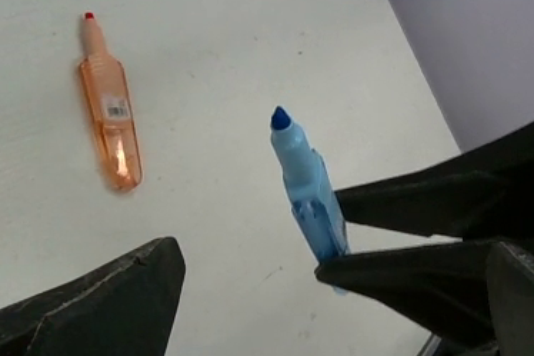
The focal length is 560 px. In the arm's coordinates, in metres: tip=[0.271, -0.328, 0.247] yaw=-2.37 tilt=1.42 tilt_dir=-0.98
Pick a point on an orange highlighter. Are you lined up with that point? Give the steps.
Orange highlighter: pixel (100, 70)
Spot straight below the gripper: (12, 350)
Error right in the picture: about 0.002 m
Error up in the picture: about 0.168 m
Picture right, in the arm's axes = (cos(yaw), sin(yaw)) = (cos(-2.37), sin(-2.37)) = (-0.717, -0.697)
Picture up, in the arm's axes = (-sin(yaw), cos(yaw)) = (0.697, -0.717)
Move = error right * picture right + error up * picture up = 0.002 * (-0.717, -0.697) + 0.168 * (0.697, -0.717) = (0.116, -0.122) m
New position = tip + move = (0.271, -0.328) + (0.116, -0.122) = (0.387, -0.450) m
Distance to move = sqrt(0.116^2 + (-0.122)^2) = 0.168 m
Lined up (within 0.02 m)? 0.168 >= 0.02, so no
